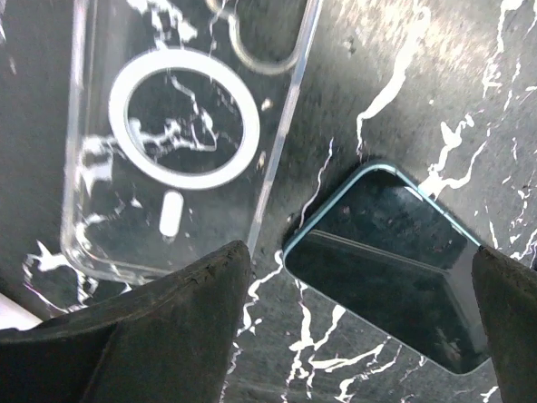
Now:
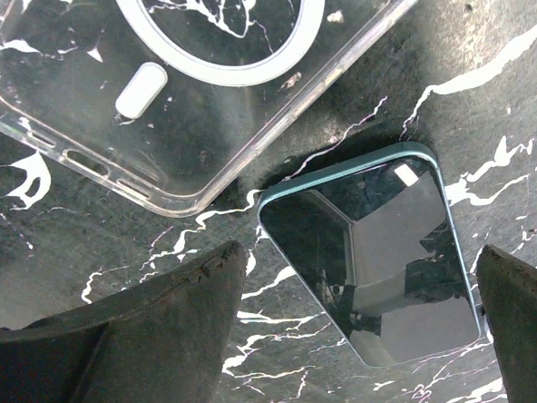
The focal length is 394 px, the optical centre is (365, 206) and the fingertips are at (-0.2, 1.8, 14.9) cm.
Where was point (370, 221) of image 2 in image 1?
[371, 237]
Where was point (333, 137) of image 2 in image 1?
[312, 186]
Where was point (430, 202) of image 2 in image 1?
[409, 201]
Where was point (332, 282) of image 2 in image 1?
[377, 304]
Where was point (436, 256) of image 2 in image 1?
[446, 243]
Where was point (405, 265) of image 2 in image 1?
[425, 263]
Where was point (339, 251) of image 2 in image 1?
[363, 272]
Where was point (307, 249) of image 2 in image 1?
[337, 281]
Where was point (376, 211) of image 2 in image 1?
[371, 226]
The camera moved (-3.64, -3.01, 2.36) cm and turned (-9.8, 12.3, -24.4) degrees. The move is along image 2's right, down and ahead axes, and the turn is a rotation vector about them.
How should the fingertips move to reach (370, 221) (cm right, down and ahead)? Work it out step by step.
Same point in image 1: (371, 237)
Lens distortion: small
Without the rotation = (371, 237) rotated by (9.8, -12.3, 24.4) degrees = (288, 153)
Disparity in x = 288 - 370 = -82 px
Pixels from centre = 288 - 365 = -77 px
Depth = (focal length * move right - pixels from centre * move ahead) / disparity = (394 * (-3.64) - (-77) * 2.36) / (-82) = (-1434.16 - (-181.72)) / (-82) = -1252.44 / (-82) = 15.3 cm
Right of the camera = (x - centre x) * depth / focal length = (370 - 365) * 15.3 / 394 = 0.2 cm
Down from the camera = (y - centre y) * depth / focal length = (221 - 206) * 15.3 / 394 = 0.6 cm
Offset = (right, down, depth) - fingertips = (0.2, 0.6, 15.3) - (-0.2, 1.8, 14.9) = (0.4, -1.2, 0.4) cm
Is that point where the fingertips would close? maybe
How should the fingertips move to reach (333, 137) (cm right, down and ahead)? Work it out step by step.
Same point in image 1: (312, 186)
Lens distortion: small
Without the rotation = (312, 186) rotated by (9.8, -12.3, 24.4) degrees = (251, 75)
Disparity in x = 251 - 333 = -82 px
Pixels from centre = 251 - 365 = -114 px
Depth = (focal length * move right - pixels from centre * move ahead) / disparity = (394 * (-3.64) - (-114) * 2.36) / (-82) = (-1434.16 - (-269.04)) / (-82) = -1165.12 / (-82) = 14.2 cm
Right of the camera = (x - centre x) * depth / focal length = (333 - 365) * 14.2 / 394 = -1.2 cm
Down from the camera = (y - centre y) * depth / focal length = (137 - 206) * 14.2 / 394 = -2.5 cm
Offset = (right, down, depth) - fingertips = (-1.2, -2.5, 14.2) - (-0.2, 1.8, 14.9) = (-1.0, -4.3, -0.7) cm
Is that point where the fingertips would close? no
